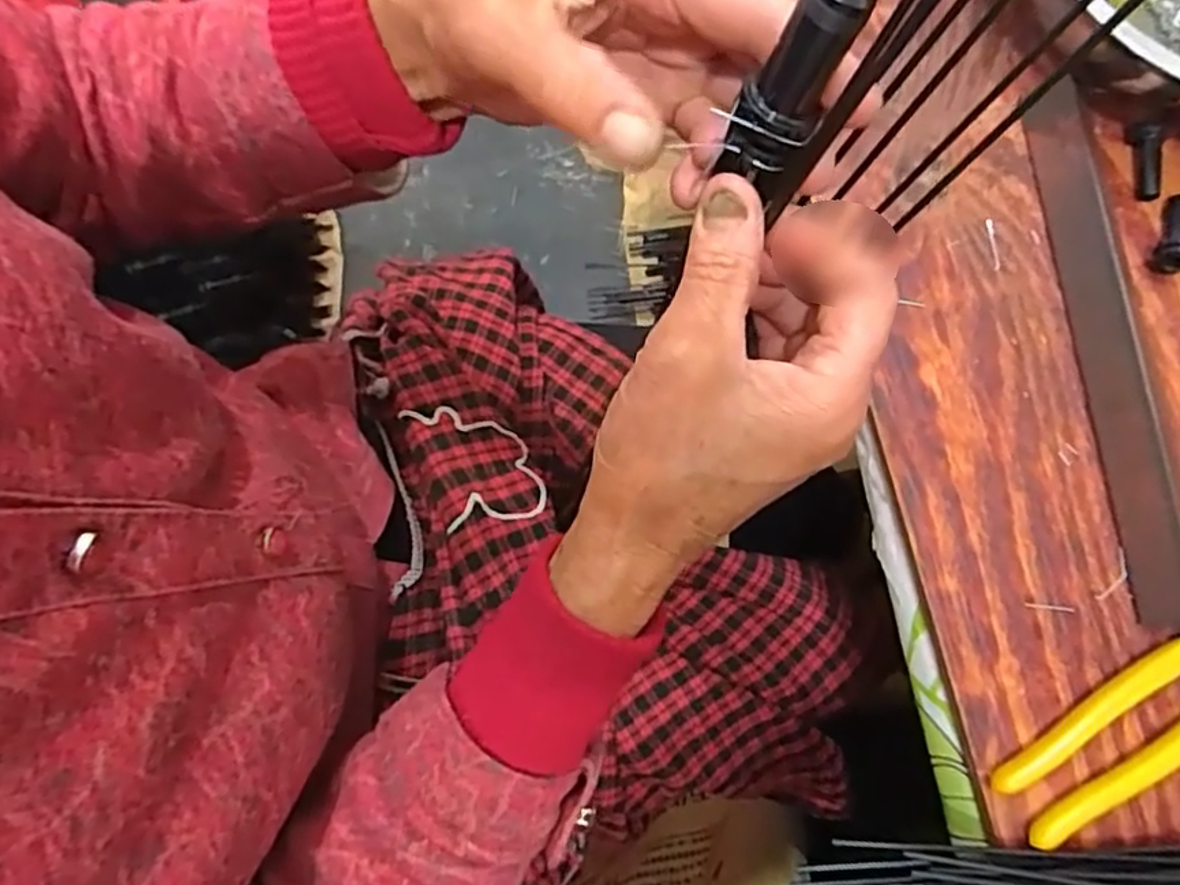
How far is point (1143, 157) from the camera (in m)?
0.387
